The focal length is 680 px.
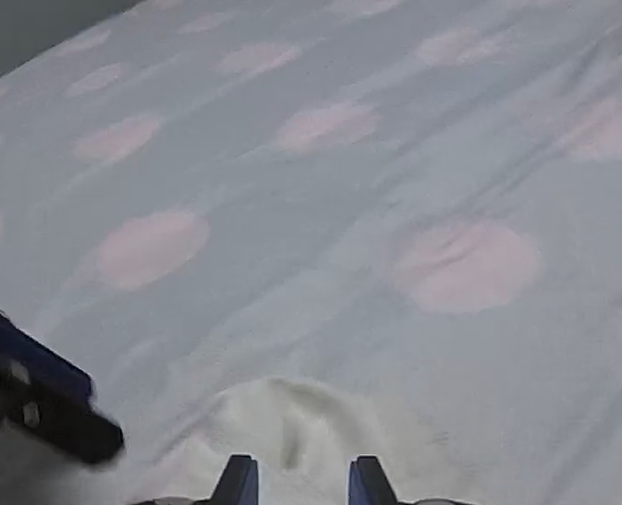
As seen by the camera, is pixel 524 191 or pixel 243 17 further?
pixel 243 17

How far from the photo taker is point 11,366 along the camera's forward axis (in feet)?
0.664

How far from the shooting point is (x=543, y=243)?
0.334 meters

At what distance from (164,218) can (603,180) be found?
0.870 feet

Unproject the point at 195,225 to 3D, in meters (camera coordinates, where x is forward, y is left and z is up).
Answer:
(0.417, 0.070, 0.017)

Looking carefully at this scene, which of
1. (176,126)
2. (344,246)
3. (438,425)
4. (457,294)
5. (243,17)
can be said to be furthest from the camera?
(243,17)

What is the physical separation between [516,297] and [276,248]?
0.442 feet

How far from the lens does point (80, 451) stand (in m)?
0.220

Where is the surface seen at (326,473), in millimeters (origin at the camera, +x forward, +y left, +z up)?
(257, -6, -84)

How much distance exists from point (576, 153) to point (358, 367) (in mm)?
197

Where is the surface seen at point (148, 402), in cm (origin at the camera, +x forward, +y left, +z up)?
(30.9, 7.5, -6.8)

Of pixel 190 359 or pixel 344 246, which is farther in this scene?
pixel 344 246

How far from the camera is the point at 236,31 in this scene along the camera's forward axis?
698 millimetres

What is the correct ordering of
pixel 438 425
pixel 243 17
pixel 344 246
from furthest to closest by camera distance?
pixel 243 17 > pixel 344 246 > pixel 438 425

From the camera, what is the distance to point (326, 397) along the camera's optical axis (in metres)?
0.285

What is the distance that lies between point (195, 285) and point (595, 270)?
20.5 cm

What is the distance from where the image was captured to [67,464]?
0.289 metres

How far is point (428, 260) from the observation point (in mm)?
343

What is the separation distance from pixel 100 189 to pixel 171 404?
0.761 feet

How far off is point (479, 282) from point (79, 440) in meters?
0.194

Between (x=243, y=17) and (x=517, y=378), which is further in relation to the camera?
(x=243, y=17)

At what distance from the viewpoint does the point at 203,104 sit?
56.1cm

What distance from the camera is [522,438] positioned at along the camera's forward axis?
9.86 inches
